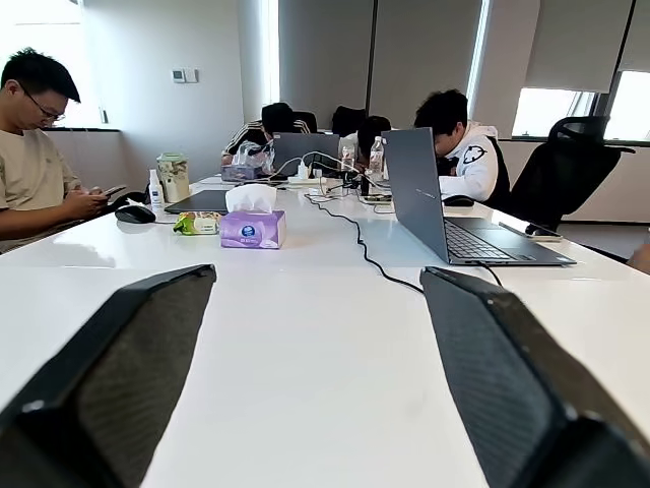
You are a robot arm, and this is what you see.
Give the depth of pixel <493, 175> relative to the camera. 135.8 cm
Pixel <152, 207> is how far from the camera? 90.7 cm
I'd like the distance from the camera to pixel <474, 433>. 6.9 cm
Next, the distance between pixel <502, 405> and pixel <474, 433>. 1.4 cm
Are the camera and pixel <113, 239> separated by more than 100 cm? no
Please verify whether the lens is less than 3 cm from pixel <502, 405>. no
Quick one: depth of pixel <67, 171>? 130.5 cm
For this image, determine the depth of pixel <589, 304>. 45.6 cm
